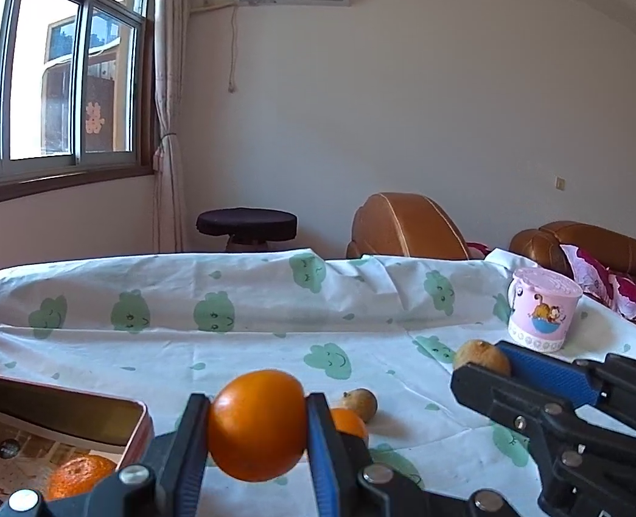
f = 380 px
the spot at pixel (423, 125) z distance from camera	2.4 m
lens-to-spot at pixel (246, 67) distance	2.3 m
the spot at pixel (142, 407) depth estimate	0.2 m
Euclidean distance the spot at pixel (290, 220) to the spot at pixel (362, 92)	1.1 m
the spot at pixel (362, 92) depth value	2.4 m
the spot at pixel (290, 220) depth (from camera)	2.1 m
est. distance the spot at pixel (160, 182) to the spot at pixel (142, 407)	2.3 m
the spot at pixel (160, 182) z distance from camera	2.2 m
